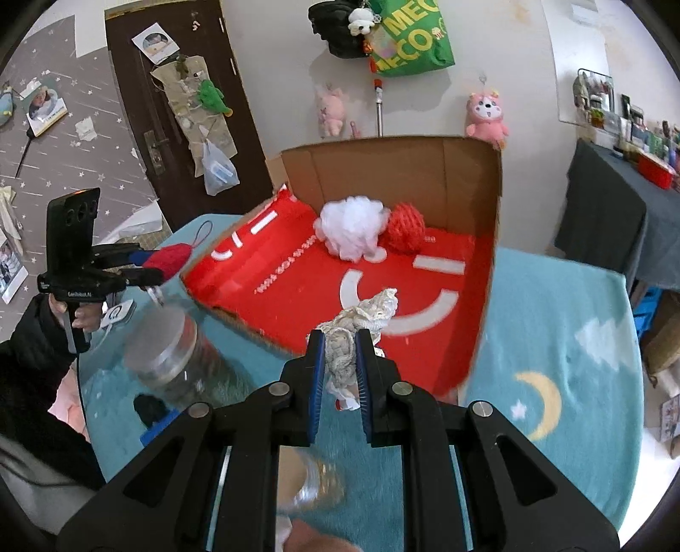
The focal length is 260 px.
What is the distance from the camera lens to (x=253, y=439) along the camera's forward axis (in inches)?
2.20

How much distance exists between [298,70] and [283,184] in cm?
119.3

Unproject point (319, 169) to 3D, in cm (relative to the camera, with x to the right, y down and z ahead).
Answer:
(-3.0, -16.7, 40.9)

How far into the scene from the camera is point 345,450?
170mm

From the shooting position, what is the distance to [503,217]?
1.085 metres

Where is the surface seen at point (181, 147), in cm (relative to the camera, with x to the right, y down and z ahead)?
(-88.4, -69.6, 117.4)

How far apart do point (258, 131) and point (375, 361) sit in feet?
6.173

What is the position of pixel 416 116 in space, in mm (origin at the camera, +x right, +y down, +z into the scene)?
(362, -711, 1024)

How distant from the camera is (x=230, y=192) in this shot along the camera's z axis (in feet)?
5.038

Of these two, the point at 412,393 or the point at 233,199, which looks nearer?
the point at 412,393

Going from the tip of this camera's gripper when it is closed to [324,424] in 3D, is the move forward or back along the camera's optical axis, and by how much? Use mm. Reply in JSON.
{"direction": "forward", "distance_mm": 62}

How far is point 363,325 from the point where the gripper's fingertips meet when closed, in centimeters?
1.5

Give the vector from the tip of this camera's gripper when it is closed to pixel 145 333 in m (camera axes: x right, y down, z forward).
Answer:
(-0.127, 0.005, 0.005)

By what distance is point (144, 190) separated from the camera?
102.5cm

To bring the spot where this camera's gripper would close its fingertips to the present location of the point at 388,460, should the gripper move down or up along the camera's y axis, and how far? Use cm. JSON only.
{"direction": "down", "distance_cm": 10.5}

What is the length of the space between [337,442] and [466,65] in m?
1.254

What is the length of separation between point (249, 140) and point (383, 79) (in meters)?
0.997

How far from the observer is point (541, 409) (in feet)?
0.469

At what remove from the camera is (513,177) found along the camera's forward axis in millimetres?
939

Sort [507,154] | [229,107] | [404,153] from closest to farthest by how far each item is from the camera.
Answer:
[404,153]
[507,154]
[229,107]

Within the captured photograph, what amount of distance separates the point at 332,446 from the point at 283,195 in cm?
40.2

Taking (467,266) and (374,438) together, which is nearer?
(374,438)

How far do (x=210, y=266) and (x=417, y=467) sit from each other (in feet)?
1.237

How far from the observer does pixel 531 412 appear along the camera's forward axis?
0.478ft

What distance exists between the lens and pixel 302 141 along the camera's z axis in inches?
57.47

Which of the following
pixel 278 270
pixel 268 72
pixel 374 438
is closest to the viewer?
pixel 374 438

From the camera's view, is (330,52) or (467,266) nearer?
(467,266)
